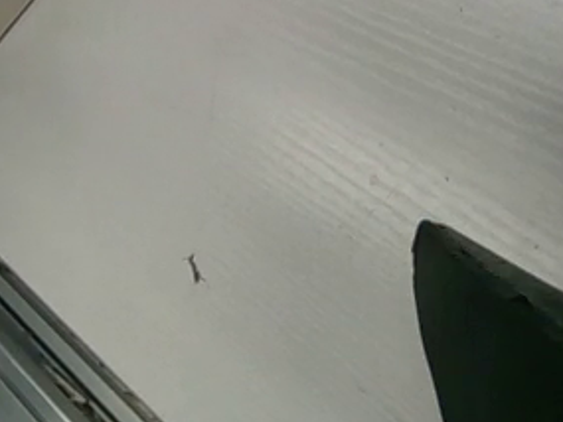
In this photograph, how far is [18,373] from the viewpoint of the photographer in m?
0.407

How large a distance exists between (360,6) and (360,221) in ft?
0.244

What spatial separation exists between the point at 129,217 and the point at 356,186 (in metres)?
0.117

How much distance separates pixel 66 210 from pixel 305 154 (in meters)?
0.141

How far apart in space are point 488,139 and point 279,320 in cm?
10.6

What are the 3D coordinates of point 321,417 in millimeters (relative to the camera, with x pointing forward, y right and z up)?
(293, 14, -75)

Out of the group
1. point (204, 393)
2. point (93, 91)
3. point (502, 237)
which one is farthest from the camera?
point (93, 91)

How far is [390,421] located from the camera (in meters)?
0.276

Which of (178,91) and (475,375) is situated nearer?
(475,375)

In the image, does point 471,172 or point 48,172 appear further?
point 48,172

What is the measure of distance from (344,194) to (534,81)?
0.075 metres

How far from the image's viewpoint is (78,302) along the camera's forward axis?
36.9 centimetres

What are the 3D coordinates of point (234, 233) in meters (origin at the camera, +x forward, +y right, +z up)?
(0.309, -0.019, -0.009)

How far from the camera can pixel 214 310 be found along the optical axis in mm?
319

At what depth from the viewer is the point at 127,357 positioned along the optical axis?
352mm

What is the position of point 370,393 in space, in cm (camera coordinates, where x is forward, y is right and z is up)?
(28.0, 3.0, -6.3)

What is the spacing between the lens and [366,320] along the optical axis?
278 millimetres

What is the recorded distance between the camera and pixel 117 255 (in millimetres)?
351

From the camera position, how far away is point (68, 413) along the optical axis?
1.266ft

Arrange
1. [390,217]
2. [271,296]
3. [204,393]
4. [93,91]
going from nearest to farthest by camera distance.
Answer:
[390,217], [271,296], [204,393], [93,91]

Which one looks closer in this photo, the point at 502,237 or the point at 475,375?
the point at 475,375

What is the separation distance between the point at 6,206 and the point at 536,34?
0.277 metres

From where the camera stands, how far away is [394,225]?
26.8cm
